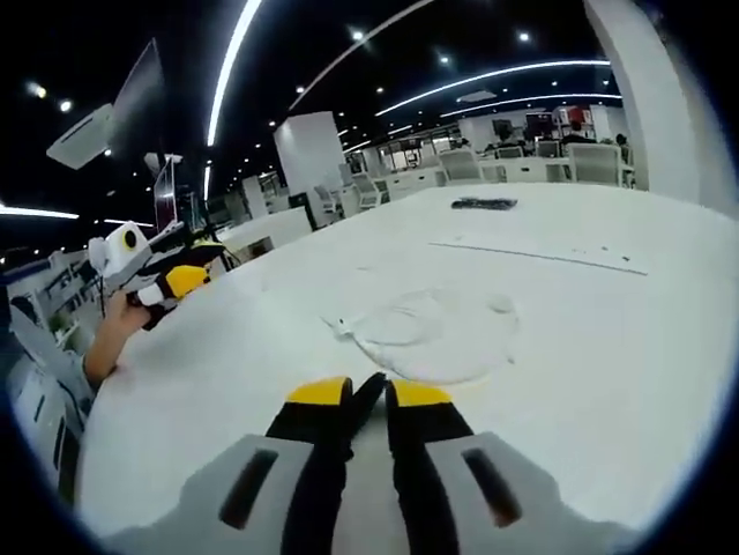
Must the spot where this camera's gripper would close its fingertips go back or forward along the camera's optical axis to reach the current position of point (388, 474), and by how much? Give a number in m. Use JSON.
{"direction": "back", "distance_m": 0.046}

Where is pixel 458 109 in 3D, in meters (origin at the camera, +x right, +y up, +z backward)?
(2.016, 3.680, -4.257)

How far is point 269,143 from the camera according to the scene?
4.70 metres

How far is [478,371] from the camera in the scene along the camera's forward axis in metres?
0.12

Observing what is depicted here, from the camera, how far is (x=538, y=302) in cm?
15.7

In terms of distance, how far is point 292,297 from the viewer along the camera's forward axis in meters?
0.29

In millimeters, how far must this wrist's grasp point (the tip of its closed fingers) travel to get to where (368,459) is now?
50

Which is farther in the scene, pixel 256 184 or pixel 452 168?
pixel 256 184

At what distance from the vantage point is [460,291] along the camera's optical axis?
20.6 centimetres

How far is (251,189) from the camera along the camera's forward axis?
496.5 cm

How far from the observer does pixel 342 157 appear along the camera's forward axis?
4.54m

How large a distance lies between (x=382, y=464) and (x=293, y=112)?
5.36 meters

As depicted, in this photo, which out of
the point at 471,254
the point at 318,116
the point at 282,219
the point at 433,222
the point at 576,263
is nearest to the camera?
the point at 576,263

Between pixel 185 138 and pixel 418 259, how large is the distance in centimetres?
477.6

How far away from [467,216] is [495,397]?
0.39m

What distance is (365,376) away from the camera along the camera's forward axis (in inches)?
5.75

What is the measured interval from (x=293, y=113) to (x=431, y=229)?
509.9 cm

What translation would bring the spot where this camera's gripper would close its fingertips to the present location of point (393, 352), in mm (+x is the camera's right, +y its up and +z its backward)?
(6, 2, -33)

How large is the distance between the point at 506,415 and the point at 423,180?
271.5 cm

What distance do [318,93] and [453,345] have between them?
4871mm

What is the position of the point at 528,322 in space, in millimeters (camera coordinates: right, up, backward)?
(113, -34, -144)

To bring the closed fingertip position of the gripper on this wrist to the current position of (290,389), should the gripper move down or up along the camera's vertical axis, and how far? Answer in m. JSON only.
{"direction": "down", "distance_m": 0.023}

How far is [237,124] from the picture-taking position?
351.0cm

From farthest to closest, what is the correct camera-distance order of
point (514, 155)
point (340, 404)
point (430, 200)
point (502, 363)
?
point (514, 155) → point (430, 200) → point (502, 363) → point (340, 404)

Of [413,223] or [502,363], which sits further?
[413,223]

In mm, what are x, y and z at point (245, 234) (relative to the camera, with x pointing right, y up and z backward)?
(-1020, 334, -1825)

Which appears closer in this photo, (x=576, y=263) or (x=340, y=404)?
(x=340, y=404)
